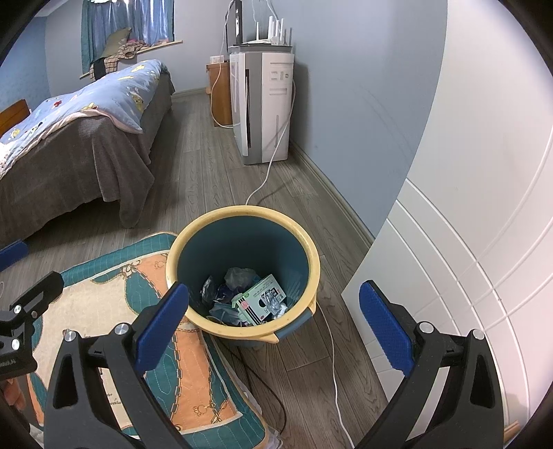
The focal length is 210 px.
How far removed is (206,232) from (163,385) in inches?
11.57

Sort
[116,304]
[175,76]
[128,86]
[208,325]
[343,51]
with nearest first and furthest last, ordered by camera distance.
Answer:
1. [208,325]
2. [116,304]
3. [343,51]
4. [128,86]
5. [175,76]

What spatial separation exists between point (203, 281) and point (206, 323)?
0.677ft

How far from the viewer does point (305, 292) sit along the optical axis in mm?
309

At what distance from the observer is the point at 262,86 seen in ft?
2.518

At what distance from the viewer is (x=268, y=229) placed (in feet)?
1.435

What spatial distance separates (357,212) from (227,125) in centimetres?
121.9

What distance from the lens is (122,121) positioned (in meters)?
0.566

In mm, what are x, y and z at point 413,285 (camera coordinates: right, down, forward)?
(234, 99, 290)

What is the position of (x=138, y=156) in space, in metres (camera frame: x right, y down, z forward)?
(-0.561, -0.288, 0.718)

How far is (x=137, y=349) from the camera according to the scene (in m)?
0.056

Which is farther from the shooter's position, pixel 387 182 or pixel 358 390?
pixel 387 182

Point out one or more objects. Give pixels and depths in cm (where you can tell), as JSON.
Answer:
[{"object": "bin", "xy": [313, 256], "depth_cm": 35.5}, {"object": "white panelled door", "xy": [467, 242]}, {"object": "white cable", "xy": [333, 363]}, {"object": "bed", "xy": [86, 138]}, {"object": "white appliance", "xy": [262, 104], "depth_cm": 83.0}, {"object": "wood floor", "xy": [193, 180], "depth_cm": 95.2}]

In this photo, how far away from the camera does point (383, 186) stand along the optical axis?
543 millimetres

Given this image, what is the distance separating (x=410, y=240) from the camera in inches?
11.46

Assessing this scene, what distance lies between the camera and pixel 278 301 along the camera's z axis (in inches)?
19.05

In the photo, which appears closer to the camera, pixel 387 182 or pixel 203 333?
pixel 203 333

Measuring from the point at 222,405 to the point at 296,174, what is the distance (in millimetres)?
939
